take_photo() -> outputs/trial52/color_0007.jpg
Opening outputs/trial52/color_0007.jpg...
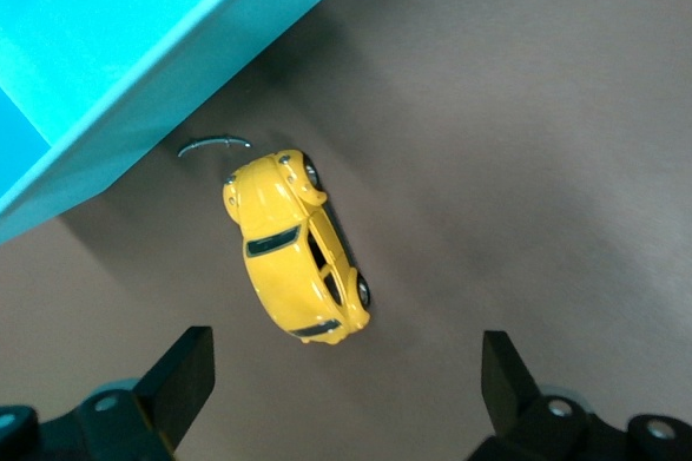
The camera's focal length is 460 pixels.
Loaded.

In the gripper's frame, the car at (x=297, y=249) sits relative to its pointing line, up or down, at three centimetres up.
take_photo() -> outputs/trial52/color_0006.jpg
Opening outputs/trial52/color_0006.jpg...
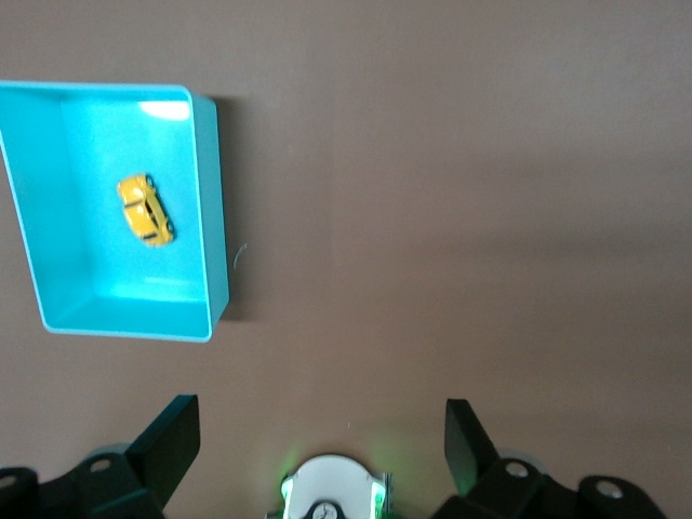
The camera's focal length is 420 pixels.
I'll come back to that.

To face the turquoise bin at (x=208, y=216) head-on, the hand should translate seventeen centimetres left and nine centimetres up.
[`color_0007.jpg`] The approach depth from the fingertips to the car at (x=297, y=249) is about five centimetres.
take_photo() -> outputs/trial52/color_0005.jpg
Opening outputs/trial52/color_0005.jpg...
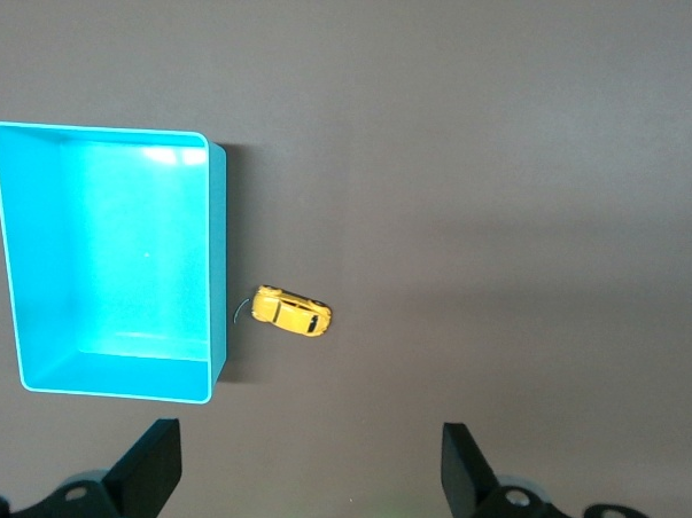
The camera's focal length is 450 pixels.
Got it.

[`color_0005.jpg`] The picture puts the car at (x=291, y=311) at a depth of fifty-eight centimetres.
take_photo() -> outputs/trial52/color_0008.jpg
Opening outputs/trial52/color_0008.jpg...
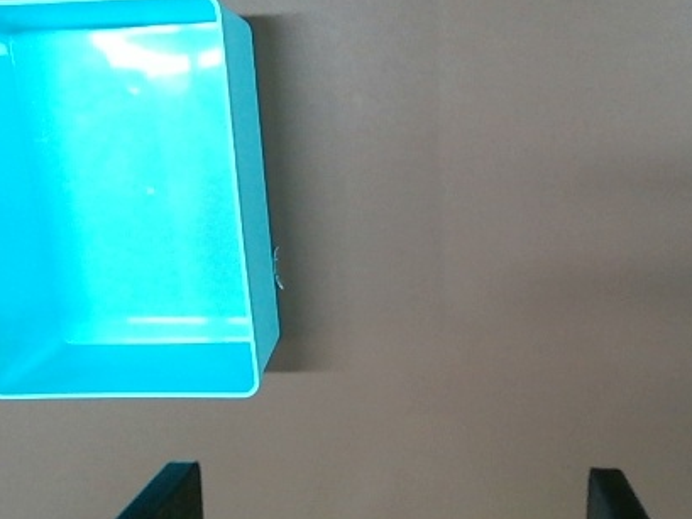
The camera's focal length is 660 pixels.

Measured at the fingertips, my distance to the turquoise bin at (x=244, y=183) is forty-three centimetres.
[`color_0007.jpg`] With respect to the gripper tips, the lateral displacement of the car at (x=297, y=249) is three centimetres left.
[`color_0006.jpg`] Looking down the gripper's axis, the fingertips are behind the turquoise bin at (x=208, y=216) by thirty-nine centimetres.
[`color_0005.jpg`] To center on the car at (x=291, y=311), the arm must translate left.
